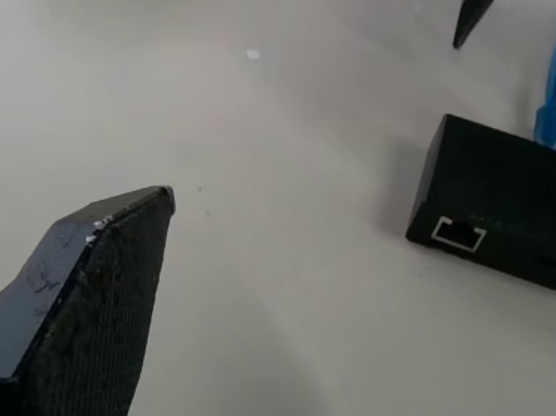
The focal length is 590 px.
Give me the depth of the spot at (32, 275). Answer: ~7.1 centimeters
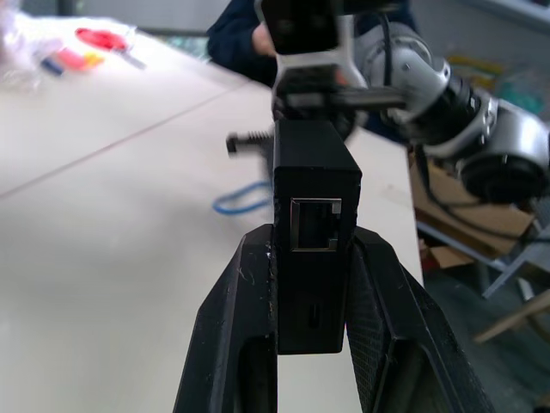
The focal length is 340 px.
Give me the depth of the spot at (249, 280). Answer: ~6.8 centimeters
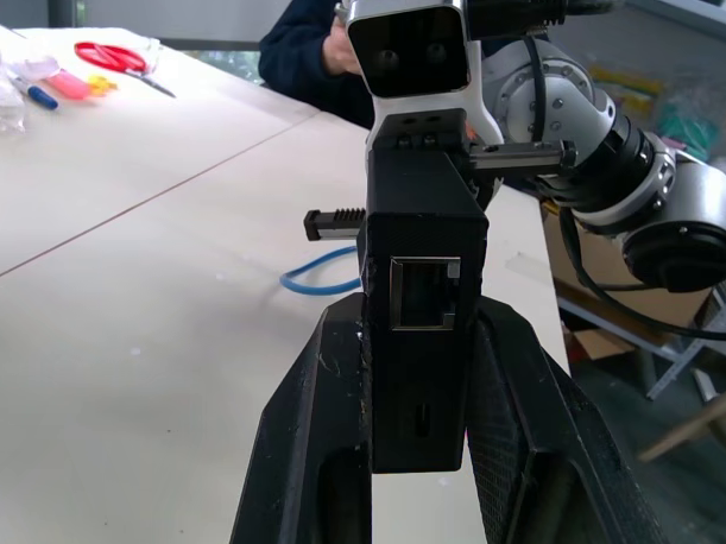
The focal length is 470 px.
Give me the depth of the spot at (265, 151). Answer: ~53.3 centimeters
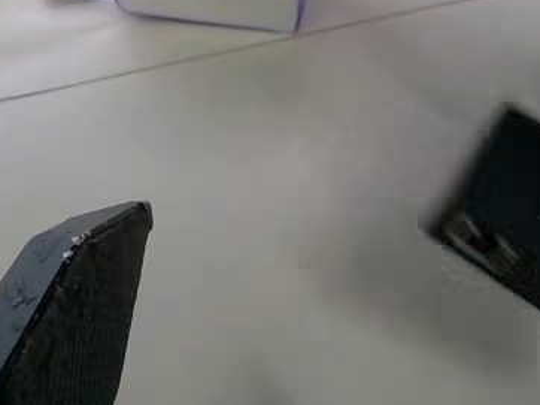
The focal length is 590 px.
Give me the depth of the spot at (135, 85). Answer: ~25.8 centimeters
